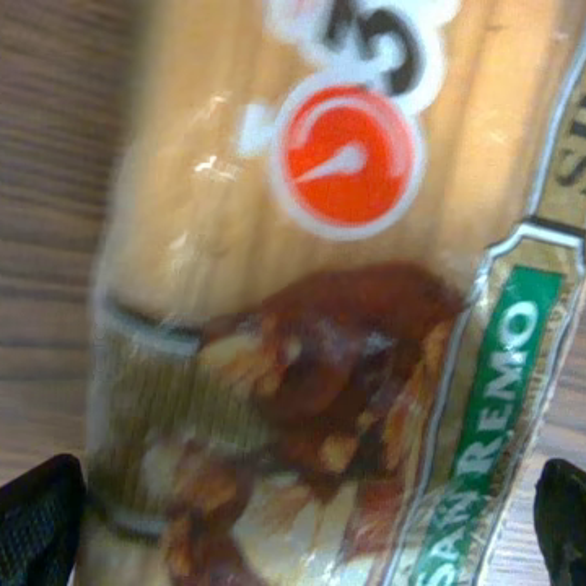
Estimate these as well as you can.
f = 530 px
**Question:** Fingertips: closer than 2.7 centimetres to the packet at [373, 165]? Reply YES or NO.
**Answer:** NO

